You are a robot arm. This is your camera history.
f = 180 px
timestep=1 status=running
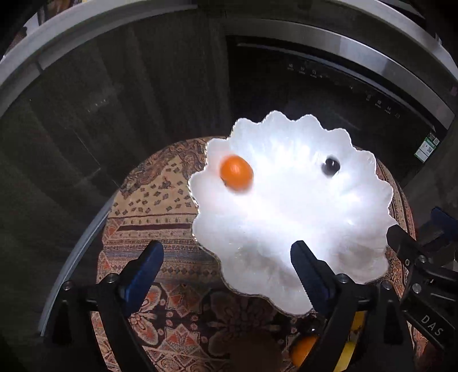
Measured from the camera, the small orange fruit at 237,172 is 22.4 cm away.
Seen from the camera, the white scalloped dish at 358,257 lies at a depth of 17.4 cm.
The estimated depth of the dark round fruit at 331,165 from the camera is 24.7 cm.
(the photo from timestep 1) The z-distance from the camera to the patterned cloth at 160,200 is 26.6 cm.
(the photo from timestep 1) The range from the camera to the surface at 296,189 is 25.4 cm.
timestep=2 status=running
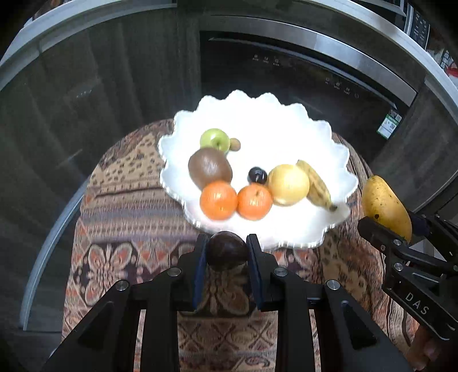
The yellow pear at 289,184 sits 20.8 cm from the camera.
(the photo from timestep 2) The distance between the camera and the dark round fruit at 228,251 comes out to 10.6 cm.
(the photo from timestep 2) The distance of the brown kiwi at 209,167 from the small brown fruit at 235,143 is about 8.9 cm.
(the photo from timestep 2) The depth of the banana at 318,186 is 22.0 cm.
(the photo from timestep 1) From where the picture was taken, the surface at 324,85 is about 29.3 cm away.
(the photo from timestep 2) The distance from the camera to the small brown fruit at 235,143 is 28.1 cm.
